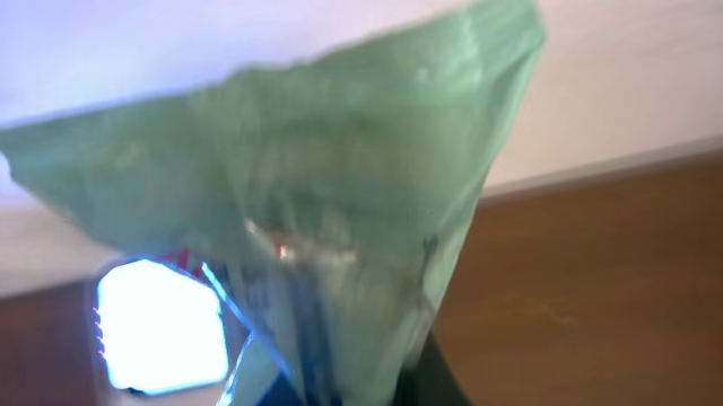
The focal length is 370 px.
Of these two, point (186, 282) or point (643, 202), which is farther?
point (643, 202)

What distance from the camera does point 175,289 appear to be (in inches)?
9.02

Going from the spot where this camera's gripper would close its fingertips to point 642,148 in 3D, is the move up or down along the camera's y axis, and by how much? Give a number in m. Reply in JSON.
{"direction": "up", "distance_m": 0.075}

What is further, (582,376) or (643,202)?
(643,202)

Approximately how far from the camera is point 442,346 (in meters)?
0.254

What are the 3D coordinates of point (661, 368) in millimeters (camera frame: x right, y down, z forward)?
(183, 101, 219)

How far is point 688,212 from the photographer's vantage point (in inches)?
10.15

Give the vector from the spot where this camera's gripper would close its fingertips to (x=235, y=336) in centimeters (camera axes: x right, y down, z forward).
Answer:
(-7.3, 4.6, 12.3)

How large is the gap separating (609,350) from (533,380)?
0.051 m

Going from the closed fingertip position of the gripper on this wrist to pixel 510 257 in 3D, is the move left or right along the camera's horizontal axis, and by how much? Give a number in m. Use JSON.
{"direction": "right", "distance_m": 0.113}

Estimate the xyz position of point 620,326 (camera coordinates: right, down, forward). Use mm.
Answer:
(169, 81, 234)

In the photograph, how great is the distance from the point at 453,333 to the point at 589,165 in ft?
0.546

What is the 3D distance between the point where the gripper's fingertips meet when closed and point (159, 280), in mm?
187

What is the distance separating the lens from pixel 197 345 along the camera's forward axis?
220mm

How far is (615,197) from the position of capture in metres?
0.275

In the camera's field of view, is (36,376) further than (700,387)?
Yes

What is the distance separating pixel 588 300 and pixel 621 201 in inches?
3.29

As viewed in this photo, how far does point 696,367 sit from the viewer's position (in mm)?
216

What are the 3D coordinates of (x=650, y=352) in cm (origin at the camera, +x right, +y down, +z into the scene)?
(18.0, 9.3, 22.4)

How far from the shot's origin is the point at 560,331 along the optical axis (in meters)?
0.241

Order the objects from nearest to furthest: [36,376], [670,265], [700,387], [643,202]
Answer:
[700,387] → [670,265] → [643,202] → [36,376]

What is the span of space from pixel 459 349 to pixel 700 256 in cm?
17.3

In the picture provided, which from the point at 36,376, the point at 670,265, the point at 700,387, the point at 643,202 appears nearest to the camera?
the point at 700,387

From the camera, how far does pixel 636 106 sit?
0.257 m

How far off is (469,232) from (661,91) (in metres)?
0.162

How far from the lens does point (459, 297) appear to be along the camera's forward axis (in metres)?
0.267
